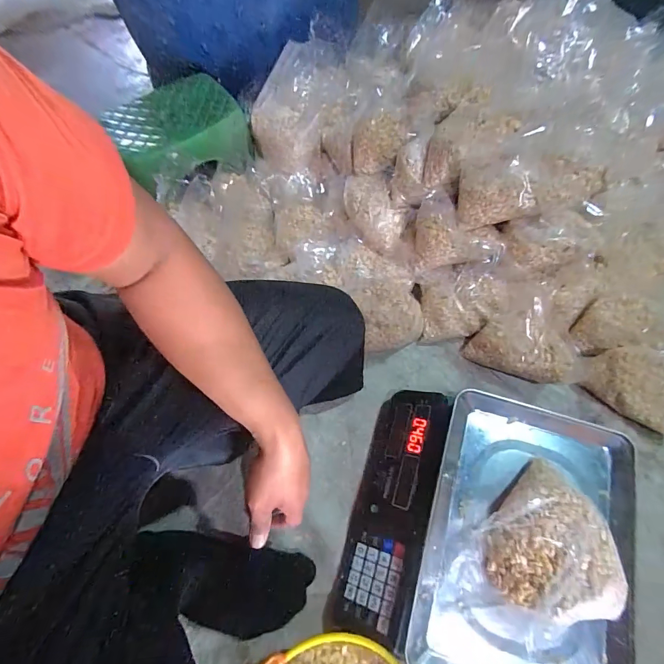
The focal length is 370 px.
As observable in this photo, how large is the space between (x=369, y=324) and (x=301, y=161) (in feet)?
1.190

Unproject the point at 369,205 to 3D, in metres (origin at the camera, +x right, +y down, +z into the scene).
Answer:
(0.066, -0.213, 0.632)

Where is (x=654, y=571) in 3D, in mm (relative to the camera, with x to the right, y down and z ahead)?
(458, 339, 491)

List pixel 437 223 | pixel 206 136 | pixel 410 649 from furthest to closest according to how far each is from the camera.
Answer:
1. pixel 206 136
2. pixel 437 223
3. pixel 410 649

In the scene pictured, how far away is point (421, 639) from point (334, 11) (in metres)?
1.073

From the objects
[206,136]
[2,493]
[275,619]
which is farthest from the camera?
[206,136]

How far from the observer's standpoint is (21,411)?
219 mm

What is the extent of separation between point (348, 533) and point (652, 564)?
0.435 metres

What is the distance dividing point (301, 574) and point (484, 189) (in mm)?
618

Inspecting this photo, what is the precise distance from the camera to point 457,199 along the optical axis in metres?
0.607

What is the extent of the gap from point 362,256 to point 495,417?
338 millimetres

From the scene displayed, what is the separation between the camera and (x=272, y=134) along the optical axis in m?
0.716

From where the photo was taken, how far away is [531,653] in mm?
385

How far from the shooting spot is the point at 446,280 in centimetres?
63.4

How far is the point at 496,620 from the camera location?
39.9 cm

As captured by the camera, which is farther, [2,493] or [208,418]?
[208,418]

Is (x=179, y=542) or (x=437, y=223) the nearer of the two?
(x=179, y=542)

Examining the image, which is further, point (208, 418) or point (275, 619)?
point (275, 619)

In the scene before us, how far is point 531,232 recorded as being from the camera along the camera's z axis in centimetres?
58.1

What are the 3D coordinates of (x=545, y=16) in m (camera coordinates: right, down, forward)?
(0.465, -0.682, 0.805)

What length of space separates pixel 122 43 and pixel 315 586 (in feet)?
4.167

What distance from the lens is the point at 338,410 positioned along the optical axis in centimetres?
61.1

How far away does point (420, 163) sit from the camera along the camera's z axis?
623 millimetres
